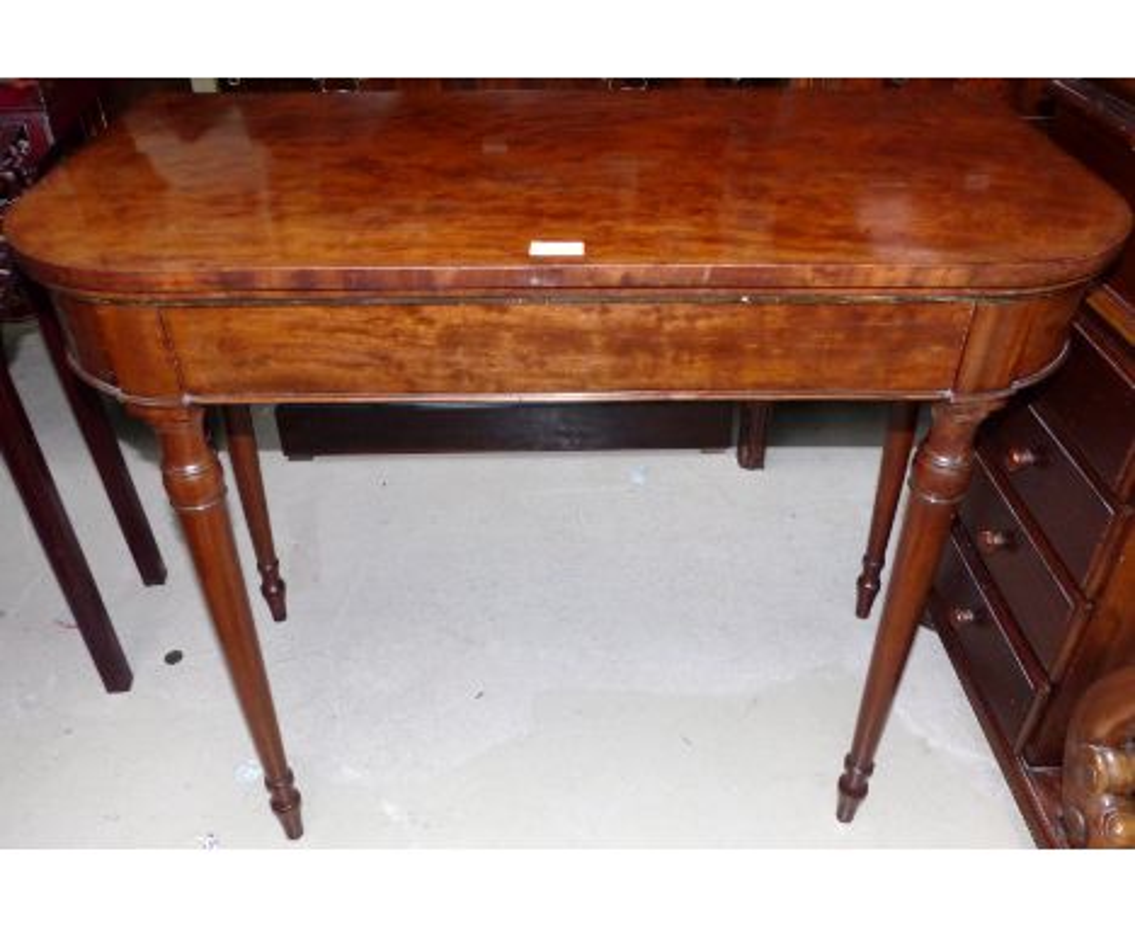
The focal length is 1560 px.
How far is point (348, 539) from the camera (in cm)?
242.5
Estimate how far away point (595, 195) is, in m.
1.593
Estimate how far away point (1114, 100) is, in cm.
171.6
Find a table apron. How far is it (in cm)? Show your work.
Pixel: (568, 345)
Edges: (168, 345), (961, 345)
Size in pixels = 961 - 168 = 793 px
True size ≈ 77.6 cm
Depth = focal length * true size / size in pixels = 1560 * 77.6 / 793 = 152.7 cm
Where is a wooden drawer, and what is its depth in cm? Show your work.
Pixel: (1017, 569)
Edges: (976, 464), (1058, 656)
Size in pixels = sqrt((1058 - 976)^2 + (656 - 464)^2) = 209 px
True size ≈ 25.5 cm
Depth = focal length * true size / size in pixels = 1560 * 25.5 / 209 = 190.3 cm
